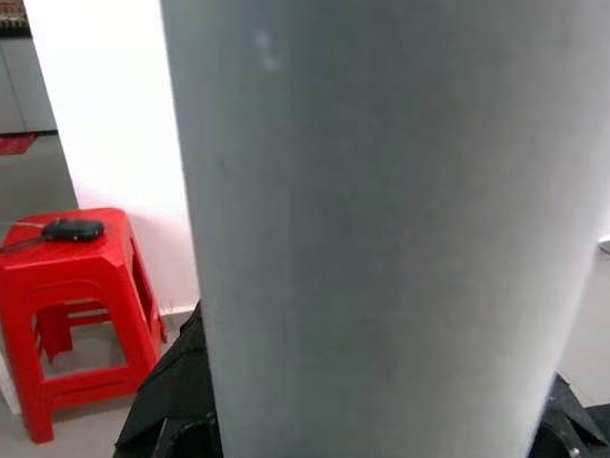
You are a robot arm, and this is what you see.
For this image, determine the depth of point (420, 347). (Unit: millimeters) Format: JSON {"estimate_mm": 52}
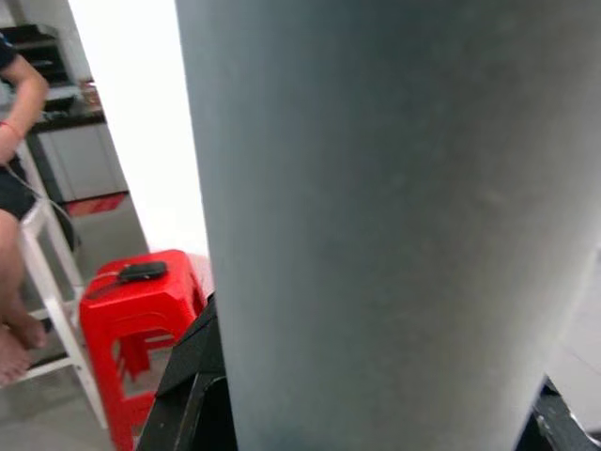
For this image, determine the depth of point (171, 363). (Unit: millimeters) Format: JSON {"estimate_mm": 69}
